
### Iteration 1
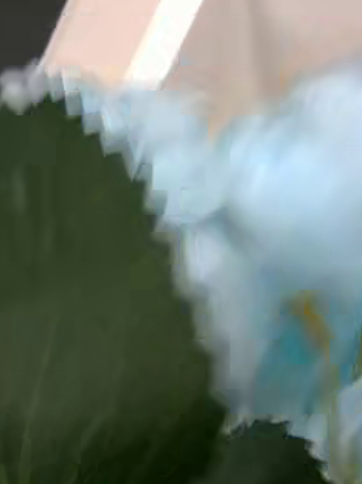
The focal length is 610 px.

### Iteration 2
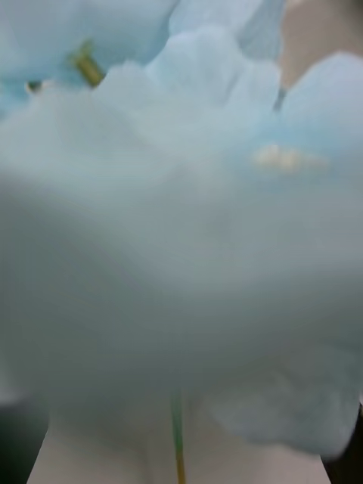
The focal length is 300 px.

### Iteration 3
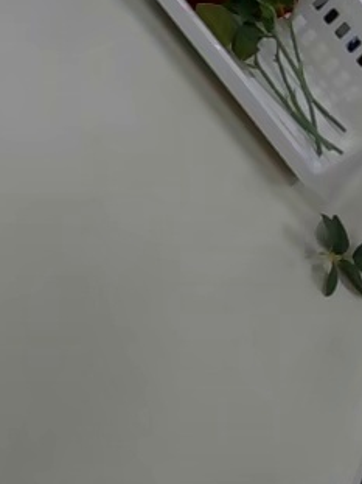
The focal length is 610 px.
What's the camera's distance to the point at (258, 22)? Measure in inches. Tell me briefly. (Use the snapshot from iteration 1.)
The point at (258, 22) is at a depth of 10 inches.

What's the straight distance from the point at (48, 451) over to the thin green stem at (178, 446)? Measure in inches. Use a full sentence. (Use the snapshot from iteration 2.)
The distance separating the point at (48, 451) and the thin green stem at (178, 446) is roughly 2 inches.

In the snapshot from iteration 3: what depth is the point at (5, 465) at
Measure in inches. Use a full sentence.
From where the picture was taken, the point at (5, 465) is about 15 inches away.

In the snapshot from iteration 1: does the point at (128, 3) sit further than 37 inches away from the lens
nope

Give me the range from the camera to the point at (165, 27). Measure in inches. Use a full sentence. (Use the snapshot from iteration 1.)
The distance between the camera and the point at (165, 27) comes out to 9 inches.

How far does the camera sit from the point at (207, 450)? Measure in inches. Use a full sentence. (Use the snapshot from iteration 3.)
The z-distance from the camera to the point at (207, 450) is 19 inches.

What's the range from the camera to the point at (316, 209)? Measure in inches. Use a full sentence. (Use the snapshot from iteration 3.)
Along the camera's viewing axis, the point at (316, 209) is 30 inches out.

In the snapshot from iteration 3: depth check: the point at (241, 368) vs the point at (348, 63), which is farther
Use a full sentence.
Between the point at (241, 368) and the point at (348, 63), the object deeper in the scene is the point at (348, 63).

